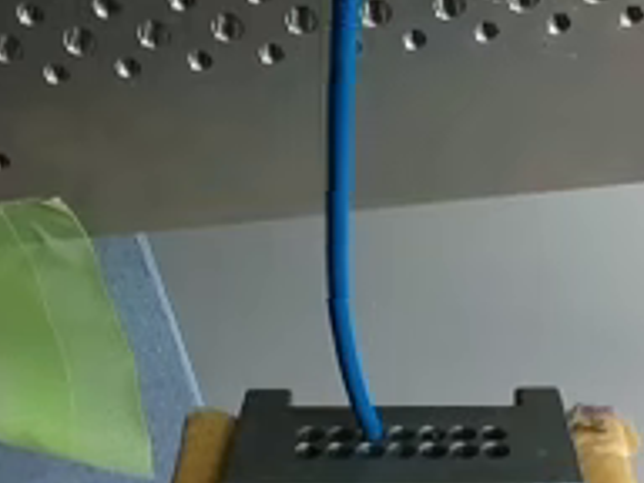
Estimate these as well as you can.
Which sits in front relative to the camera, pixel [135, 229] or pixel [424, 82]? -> Looks like pixel [424, 82].
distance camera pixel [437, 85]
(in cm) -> Estimated at 29.3 cm.
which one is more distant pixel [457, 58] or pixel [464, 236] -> It would be pixel [464, 236].
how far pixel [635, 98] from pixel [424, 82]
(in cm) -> Close to 6.4 cm.
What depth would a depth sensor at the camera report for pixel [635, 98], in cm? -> Around 29.8 cm.
